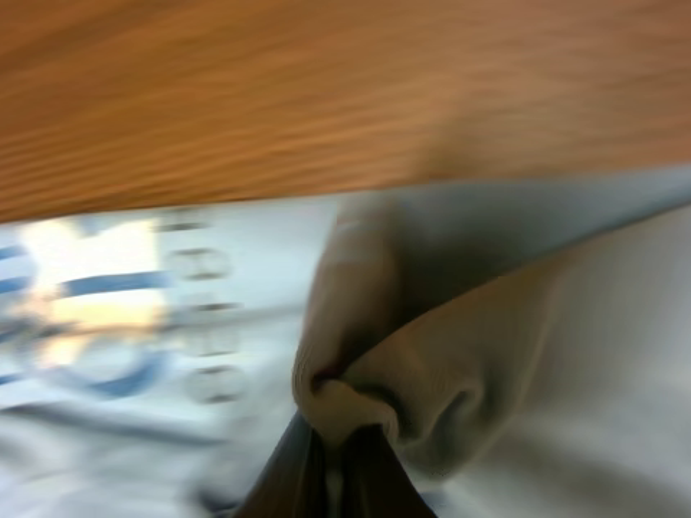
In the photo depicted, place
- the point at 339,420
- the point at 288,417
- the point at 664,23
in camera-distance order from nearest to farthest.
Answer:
1. the point at 339,420
2. the point at 664,23
3. the point at 288,417

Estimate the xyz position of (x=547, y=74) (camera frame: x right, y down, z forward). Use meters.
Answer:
(0.061, -0.056, 0.142)

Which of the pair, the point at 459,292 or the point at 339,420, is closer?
the point at 339,420

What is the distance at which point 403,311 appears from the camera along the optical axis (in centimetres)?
15.4

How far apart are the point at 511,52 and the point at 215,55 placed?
0.103 meters

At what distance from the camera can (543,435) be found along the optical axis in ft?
0.491

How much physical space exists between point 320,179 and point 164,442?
0.118 metres

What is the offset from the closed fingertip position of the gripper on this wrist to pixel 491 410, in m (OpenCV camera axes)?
(0.049, 0.014, 0.054)

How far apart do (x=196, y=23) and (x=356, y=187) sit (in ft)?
0.284

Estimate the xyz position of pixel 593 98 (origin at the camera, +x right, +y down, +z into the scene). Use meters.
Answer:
(0.073, -0.048, 0.139)

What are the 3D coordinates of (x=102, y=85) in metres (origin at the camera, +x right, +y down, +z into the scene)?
(-0.098, -0.070, 0.183)

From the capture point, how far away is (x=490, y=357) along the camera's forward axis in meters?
0.145

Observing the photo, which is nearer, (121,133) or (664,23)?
(664,23)

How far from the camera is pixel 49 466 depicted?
0.604ft

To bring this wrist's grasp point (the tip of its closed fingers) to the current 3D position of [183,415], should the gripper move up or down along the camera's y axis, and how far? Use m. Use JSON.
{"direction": "down", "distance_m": 0.026}

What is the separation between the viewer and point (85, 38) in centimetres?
18.4

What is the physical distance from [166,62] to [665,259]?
7.13 inches

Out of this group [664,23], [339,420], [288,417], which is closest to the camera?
[339,420]

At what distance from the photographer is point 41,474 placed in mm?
185

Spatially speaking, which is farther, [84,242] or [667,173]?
[84,242]

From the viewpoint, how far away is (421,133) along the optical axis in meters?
0.153

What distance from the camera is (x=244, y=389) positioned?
176 mm

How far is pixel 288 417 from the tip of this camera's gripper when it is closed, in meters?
0.085

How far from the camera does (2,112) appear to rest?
198 mm

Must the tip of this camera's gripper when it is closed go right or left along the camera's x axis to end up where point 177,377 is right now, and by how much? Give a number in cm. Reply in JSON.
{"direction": "left", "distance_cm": 6.2}

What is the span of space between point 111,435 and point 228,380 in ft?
0.174

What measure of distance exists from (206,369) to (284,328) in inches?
1.44
